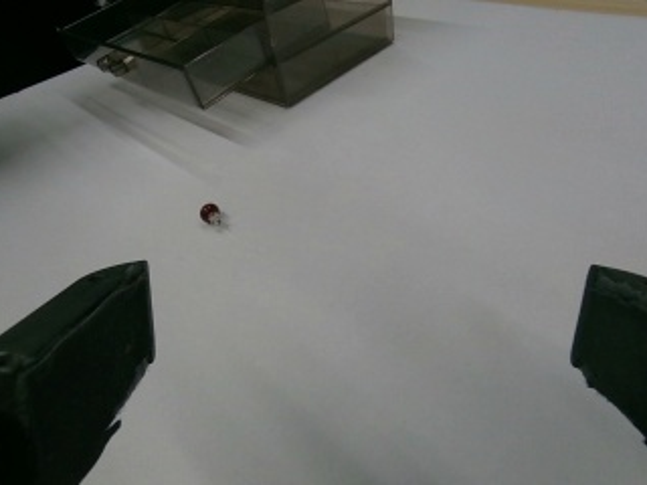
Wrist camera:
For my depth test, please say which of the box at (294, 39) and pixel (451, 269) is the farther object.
The box at (294, 39).

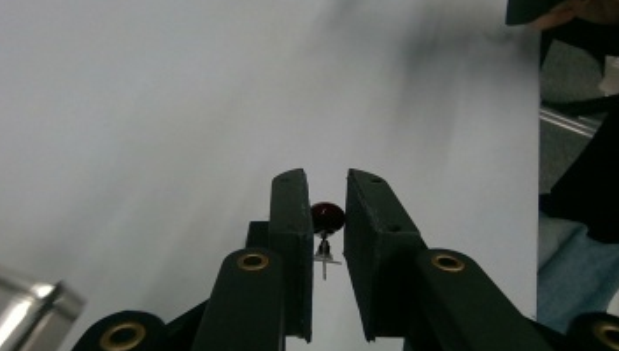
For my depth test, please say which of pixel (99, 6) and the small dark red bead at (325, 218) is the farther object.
Pixel (99, 6).

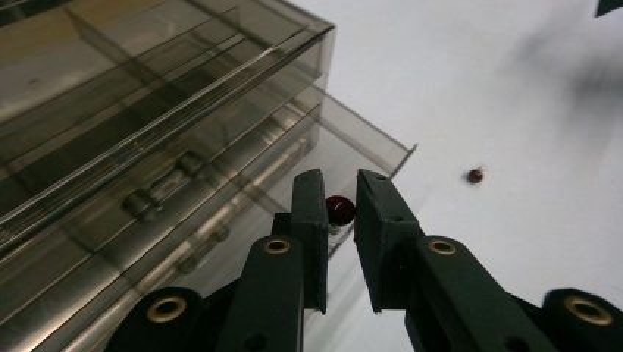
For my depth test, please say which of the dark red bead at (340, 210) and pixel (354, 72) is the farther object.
Pixel (354, 72).

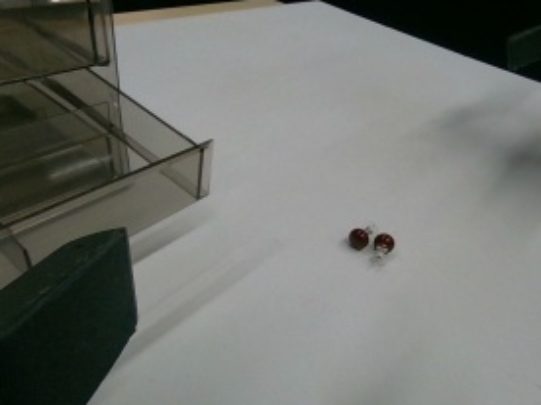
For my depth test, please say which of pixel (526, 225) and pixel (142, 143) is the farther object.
Pixel (526, 225).

